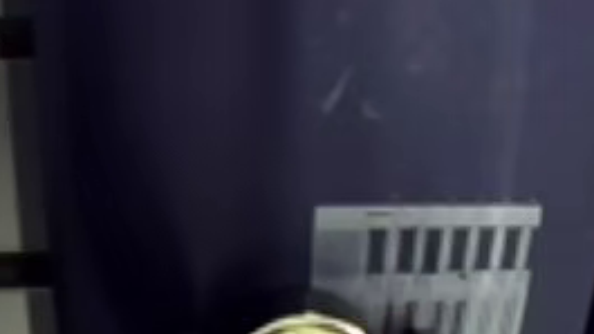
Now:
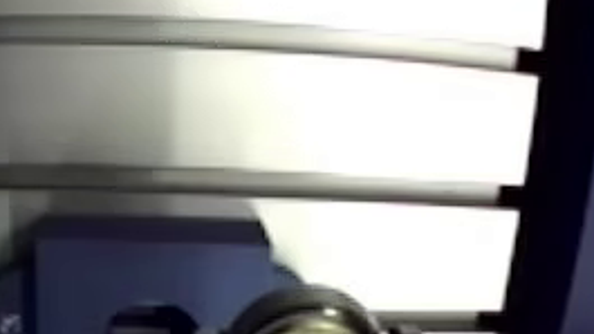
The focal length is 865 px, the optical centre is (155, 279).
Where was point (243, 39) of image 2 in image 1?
out of view
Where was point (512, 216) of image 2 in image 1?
[20, 300]
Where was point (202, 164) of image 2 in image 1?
out of view
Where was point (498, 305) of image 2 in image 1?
out of view
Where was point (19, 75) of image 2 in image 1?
out of view
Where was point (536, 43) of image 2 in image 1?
out of view
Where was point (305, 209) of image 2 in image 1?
out of view
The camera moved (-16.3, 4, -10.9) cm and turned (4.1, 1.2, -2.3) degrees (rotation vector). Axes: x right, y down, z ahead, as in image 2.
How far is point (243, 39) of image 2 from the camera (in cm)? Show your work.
Same point in image 1: out of view, so can't triangulate
Estimated depth ~ 27.4 cm
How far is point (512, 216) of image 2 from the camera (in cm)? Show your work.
Same point in image 1: (20, 300)
Lens distortion: too large to triangulate
Estimated depth ~ 29.4 cm
